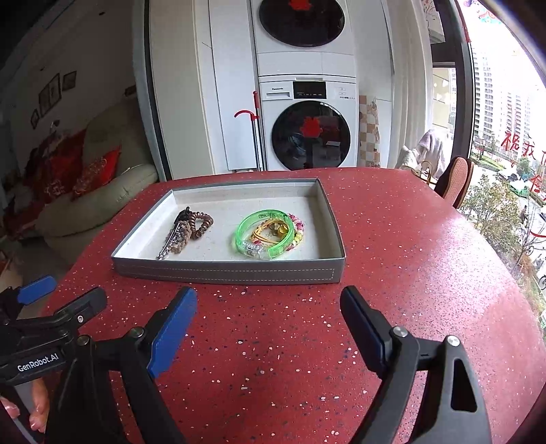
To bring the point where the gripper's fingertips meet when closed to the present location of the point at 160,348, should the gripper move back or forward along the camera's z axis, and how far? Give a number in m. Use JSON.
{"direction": "back", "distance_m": 0.064}

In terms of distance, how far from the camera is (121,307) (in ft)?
0.658

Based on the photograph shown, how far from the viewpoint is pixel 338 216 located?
0.320 metres

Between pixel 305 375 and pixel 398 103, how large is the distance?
1.342 metres

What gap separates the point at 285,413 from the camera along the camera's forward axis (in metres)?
0.113

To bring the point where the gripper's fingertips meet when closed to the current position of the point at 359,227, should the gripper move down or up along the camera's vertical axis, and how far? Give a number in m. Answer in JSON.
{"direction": "up", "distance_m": 0.044}

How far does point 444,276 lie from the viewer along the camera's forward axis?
19.0 centimetres

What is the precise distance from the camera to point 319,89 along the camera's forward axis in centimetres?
99.4

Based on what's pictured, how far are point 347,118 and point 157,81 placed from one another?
1.108 meters

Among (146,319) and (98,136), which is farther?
(98,136)

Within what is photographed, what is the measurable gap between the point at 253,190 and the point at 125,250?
0.799 feet

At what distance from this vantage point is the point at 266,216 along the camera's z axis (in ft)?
0.955

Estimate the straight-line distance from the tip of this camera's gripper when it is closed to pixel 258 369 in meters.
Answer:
0.077

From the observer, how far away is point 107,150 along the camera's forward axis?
1.161 metres

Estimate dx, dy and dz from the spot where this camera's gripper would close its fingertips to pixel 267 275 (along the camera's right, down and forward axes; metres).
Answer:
(-0.001, 0.006, 0.080)

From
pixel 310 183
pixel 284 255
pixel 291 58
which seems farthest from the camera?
pixel 291 58

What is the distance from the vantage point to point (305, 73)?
940 millimetres

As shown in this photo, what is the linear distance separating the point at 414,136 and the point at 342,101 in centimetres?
47.1

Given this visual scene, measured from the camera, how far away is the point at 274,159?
1276 millimetres

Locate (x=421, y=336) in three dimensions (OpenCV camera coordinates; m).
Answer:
(0.147, 0.098, 0.141)

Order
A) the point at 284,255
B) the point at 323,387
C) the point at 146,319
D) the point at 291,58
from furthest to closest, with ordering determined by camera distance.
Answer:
the point at 291,58 → the point at 284,255 → the point at 146,319 → the point at 323,387

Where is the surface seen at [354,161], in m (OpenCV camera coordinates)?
(0.575, -0.475, 1.250)

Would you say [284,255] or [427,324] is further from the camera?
[284,255]

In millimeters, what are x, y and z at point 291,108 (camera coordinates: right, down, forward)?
(142, -733, 1080)

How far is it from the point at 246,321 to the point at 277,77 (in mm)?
1258

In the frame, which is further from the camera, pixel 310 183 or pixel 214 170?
pixel 214 170

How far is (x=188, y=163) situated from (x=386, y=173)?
95.4cm
